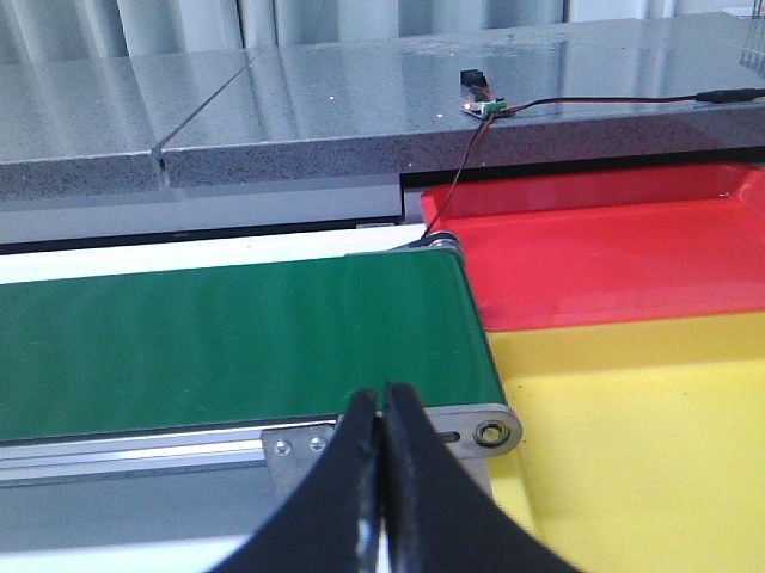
How far forward along the tool axis does the yellow tray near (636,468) sit relative to the gripper's fingertips (m)? Return JSON. -> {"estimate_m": 0.155}
Which side of the fingers is the yellow tray on, and how far over (m)? Return JSON. Positive means left. -> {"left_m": -0.129}
How far up or down in the gripper frame must the TCP shift to be aligned with the yellow tray (m)? Return JSON. Positive means down. -> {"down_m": 0.131}
